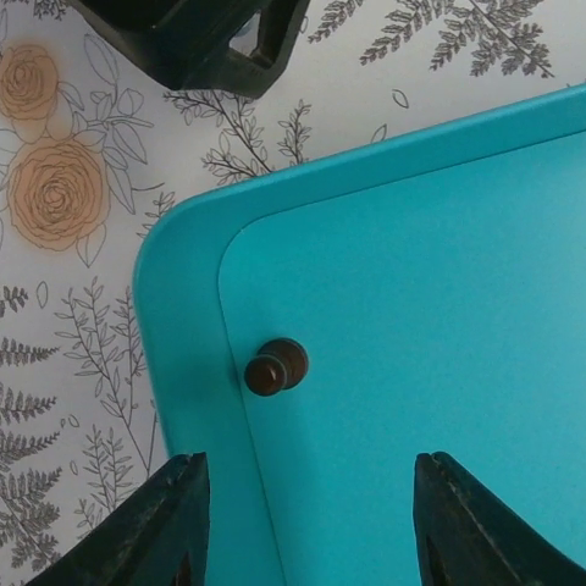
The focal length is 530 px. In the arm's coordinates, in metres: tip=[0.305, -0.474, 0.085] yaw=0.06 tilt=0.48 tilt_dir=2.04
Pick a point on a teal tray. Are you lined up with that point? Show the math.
Teal tray: pixel (529, 269)
Spot straight below the gripper: (356, 401)
Gap right in the picture ≈ 0.050 m
Gap up in the picture ≈ 0.040 m
Picture right, in the arm's axes = (cos(yaw), sin(yaw)) = (cos(0.06), sin(0.06)) = (0.998, 0.060)
Picture up, in the arm's axes = (-sin(yaw), cos(yaw)) = (-0.060, 0.998)
Move = gap right × picture right + gap up × picture up = 0.050 × (0.998, 0.060) + 0.040 × (-0.060, 0.998) = (0.048, 0.043) m
Target = tip + move = (0.305, -0.474) + (0.048, 0.043) = (0.353, -0.431) m
Distance to move = √(0.048² + 0.043²) = 0.064 m
Lined up (within 0.02 m)? 0.064 ≥ 0.02, so no
